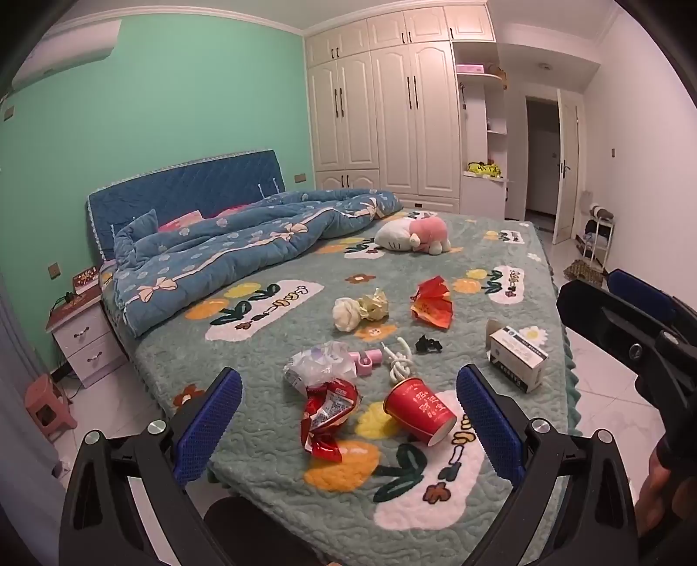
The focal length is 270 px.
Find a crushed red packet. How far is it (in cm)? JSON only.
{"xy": [431, 305], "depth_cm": 53.9}
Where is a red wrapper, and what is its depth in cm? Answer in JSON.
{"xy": [330, 403], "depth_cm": 33.1}
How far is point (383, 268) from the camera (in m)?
0.835
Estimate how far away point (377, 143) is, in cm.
224.0
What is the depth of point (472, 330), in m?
0.496
